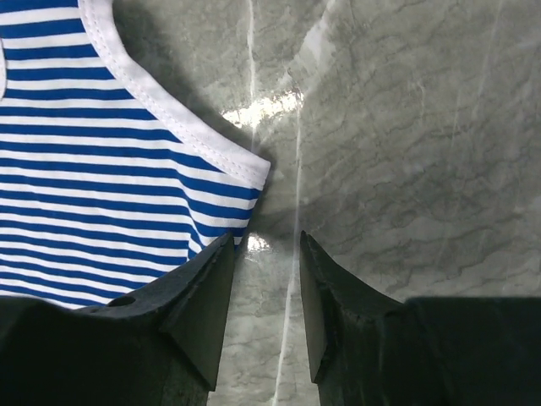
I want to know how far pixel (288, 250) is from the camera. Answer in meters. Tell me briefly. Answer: The distance from the camera to pixel (288, 250) is 0.158 m.
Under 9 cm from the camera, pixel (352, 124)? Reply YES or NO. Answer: NO.
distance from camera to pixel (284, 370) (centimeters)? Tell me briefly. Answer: The camera sees pixel (284, 370) at a depth of 18.1 cm.
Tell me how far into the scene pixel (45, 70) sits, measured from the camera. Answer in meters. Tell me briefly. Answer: Pixel (45, 70) appears at a camera distance of 0.150 m.
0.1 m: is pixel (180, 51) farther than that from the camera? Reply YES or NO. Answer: YES.
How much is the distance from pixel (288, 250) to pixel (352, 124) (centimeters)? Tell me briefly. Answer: The segment joining pixel (288, 250) and pixel (352, 124) has a length of 6.5 cm.
